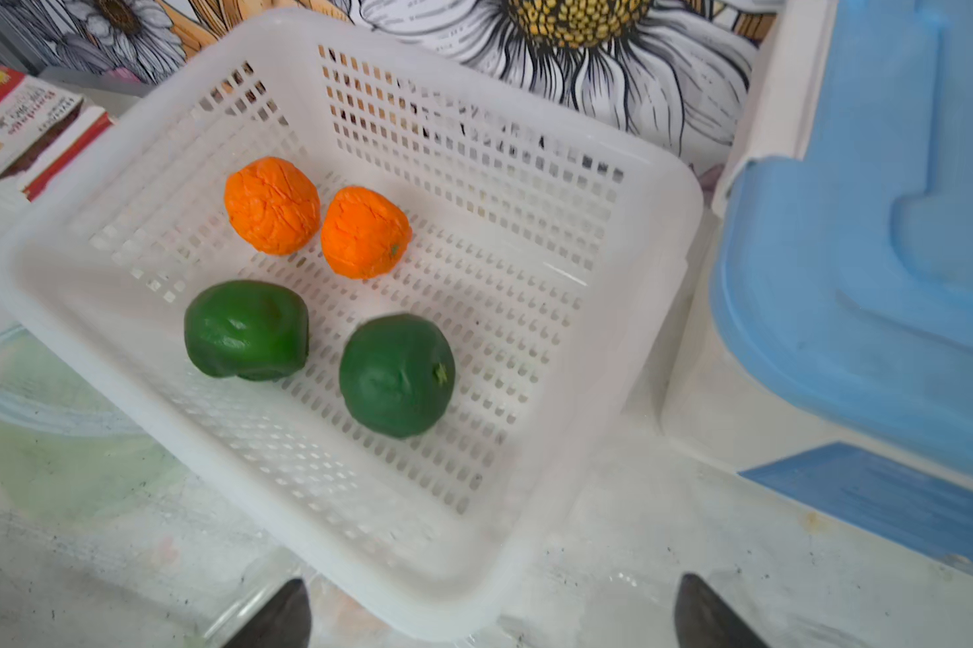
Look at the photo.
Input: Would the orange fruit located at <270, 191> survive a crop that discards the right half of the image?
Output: Yes.
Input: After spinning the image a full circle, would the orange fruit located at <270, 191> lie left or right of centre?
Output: Left.
